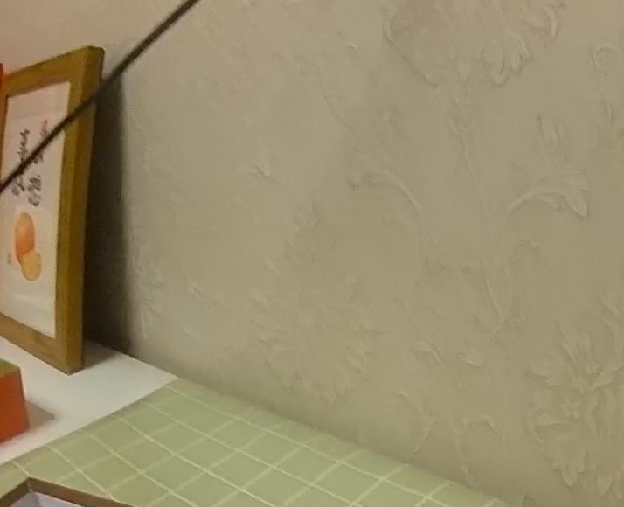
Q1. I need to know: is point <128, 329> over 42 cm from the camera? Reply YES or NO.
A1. YES

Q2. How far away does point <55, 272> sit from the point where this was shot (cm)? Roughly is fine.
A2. 68 cm

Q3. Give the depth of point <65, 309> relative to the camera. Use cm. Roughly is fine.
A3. 66 cm

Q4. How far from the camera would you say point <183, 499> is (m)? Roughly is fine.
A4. 0.43 m

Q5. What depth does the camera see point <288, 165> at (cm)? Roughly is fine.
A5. 54 cm

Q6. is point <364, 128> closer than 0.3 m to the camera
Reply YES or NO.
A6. NO

